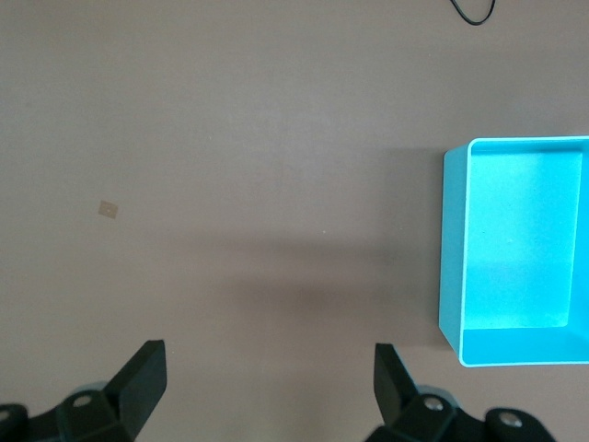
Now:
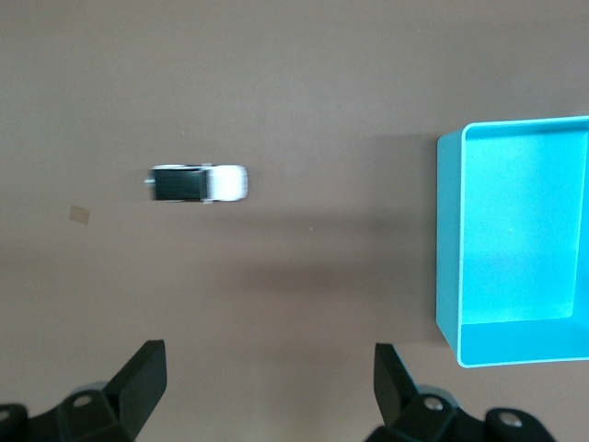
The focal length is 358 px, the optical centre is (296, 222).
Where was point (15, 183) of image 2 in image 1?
[50, 178]
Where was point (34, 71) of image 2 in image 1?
[78, 76]
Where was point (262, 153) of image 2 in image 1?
[282, 159]
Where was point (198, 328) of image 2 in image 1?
[212, 322]
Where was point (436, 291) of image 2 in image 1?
[440, 296]
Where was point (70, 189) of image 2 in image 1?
[101, 185]
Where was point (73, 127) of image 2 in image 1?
[108, 128]
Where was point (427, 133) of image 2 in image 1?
[435, 147]
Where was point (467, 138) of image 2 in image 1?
[473, 153]
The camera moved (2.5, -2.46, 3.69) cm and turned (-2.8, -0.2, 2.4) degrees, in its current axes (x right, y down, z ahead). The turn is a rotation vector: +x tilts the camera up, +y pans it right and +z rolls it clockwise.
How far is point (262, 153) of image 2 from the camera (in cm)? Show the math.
Same point in image 1: (282, 159)
Lens distortion: small
With the camera's turn undone = (282, 159) rotated by (2.8, 0.2, -2.4) degrees = (280, 141)
Disparity in x = 280 - 262 = 18 px
Pixels from centre = 280 - 296 = -16 px
Depth = (focal length * move right - pixels from centre * move ahead) / disparity = (358 * 2.5 - (-16) * 3.69) / 18 = (895 - (-59.04)) / 18 = 954.04 / 18 = 53.0 cm
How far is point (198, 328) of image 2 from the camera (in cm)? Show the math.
Same point in image 1: (212, 322)
Lens distortion: small
With the camera's turn undone = (212, 322) rotated by (2.8, 0.2, -2.4) degrees = (218, 307)
Disparity in y = 307 - 328 = -21 px
Pixels from centre = 307 - 222 = 85 px
Depth = (focal length * move down - pixels from centre * move ahead) / disparity = (358 * (-2.46) - 85 * 3.69) / (-21) = (-880.68 - 313.65) / (-21) = -1194.33 / (-21) = 56.9 cm
